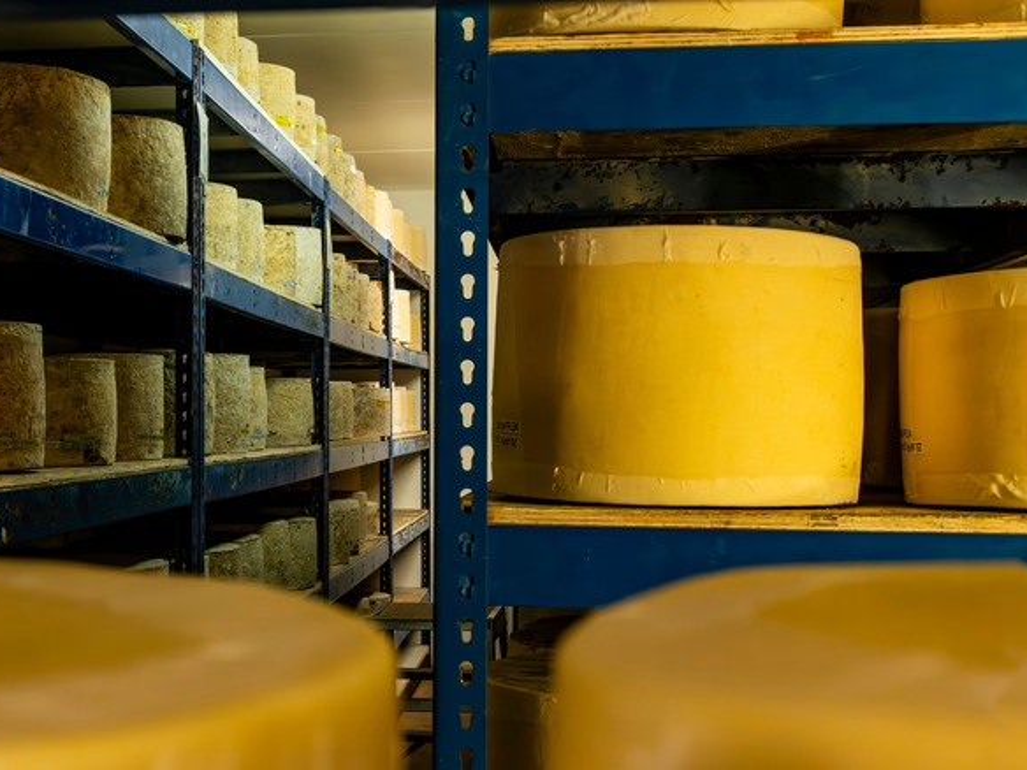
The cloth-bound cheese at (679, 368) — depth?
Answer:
159.5 cm
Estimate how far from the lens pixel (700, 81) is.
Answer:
157.8 cm
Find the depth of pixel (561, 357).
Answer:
163.8 cm
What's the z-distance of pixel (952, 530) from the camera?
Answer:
156.7 cm
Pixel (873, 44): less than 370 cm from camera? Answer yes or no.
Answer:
yes
